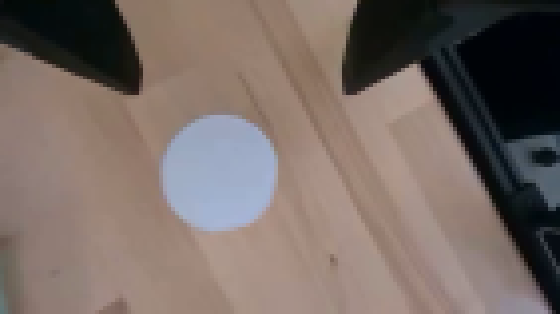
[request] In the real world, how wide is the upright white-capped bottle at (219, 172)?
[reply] Roughly 4.5 centimeters
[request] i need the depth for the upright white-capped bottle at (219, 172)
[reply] Roughly 12.4 centimeters
